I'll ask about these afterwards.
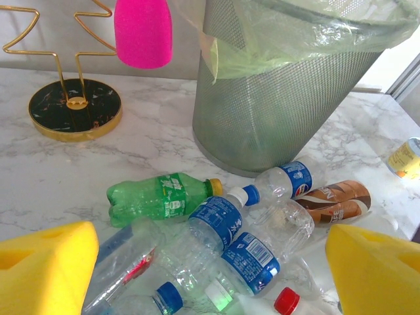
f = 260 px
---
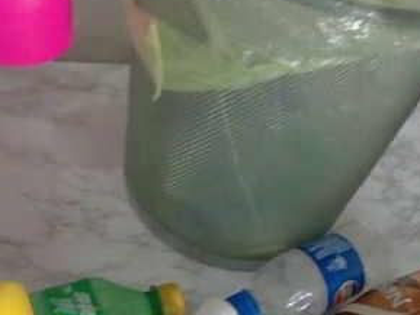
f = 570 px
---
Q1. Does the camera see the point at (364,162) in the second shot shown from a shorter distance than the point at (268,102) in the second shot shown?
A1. No.

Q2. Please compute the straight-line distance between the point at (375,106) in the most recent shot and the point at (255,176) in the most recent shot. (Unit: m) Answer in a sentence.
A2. The straight-line distance between the point at (375,106) in the most recent shot and the point at (255,176) in the most recent shot is 0.098 m.

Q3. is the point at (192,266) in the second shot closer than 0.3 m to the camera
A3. No.

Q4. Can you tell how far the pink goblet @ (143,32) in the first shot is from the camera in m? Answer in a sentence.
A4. Looking through the camera, the pink goblet @ (143,32) in the first shot is about 0.331 m away.

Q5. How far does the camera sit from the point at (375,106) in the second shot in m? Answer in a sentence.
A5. The point at (375,106) in the second shot lies at roughly 0.362 m from the camera.

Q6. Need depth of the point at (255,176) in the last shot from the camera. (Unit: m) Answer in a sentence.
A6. Relative to the camera, the point at (255,176) in the last shot sits at a depth of 0.403 m.

